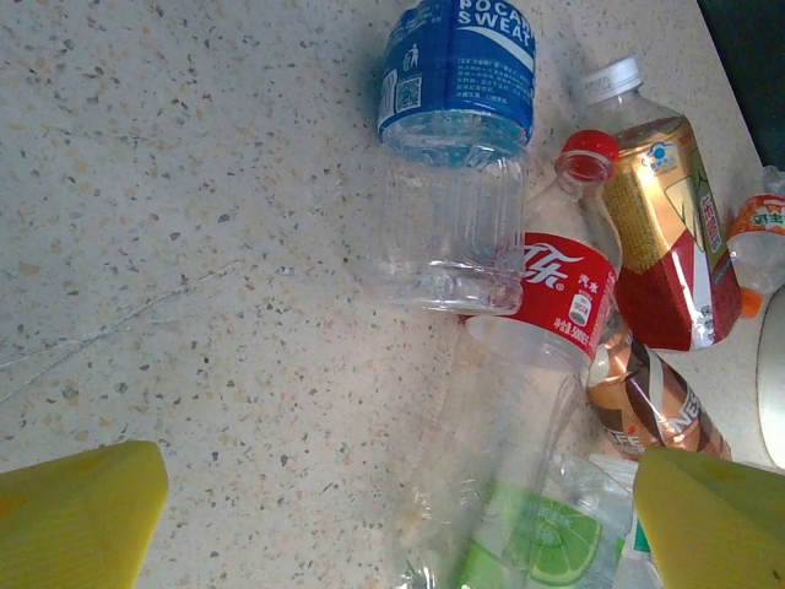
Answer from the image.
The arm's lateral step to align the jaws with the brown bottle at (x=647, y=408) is 14.4 cm to the right.
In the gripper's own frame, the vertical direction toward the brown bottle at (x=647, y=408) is down.
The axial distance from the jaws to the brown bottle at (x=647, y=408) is 15.0 cm.
